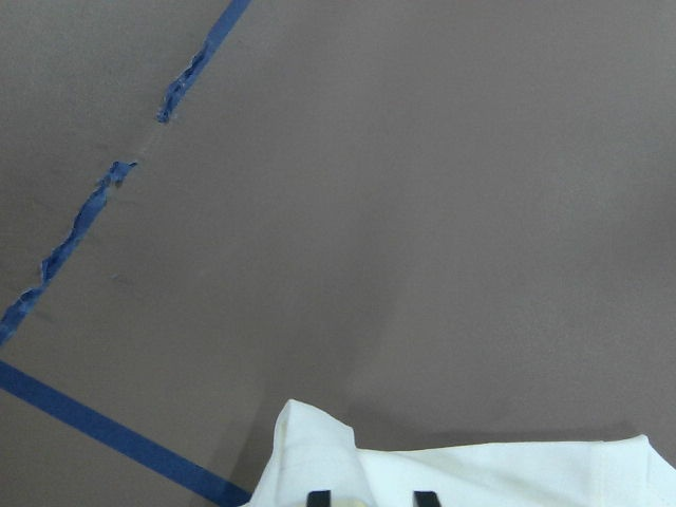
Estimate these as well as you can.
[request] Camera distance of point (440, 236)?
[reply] That's 259 mm.
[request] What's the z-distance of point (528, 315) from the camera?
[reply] The camera is 250 mm from point (528, 315).
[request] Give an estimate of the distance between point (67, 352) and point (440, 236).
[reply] About 190 mm apart.
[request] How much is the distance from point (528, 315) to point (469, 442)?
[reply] Looks like 70 mm.
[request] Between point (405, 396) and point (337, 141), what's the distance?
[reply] Best guess: 139 mm.
